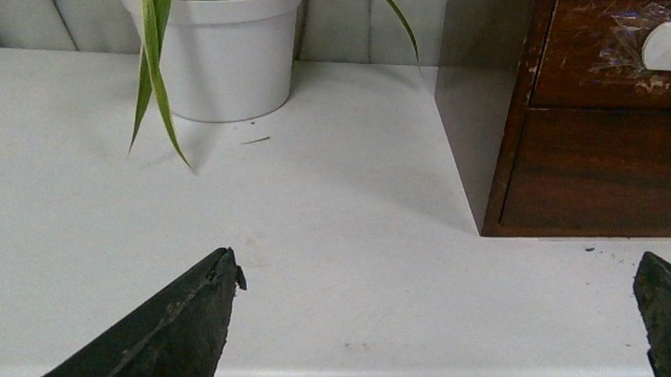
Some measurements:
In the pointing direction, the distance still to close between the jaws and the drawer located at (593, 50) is 0.22 metres.
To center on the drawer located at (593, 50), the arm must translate right.
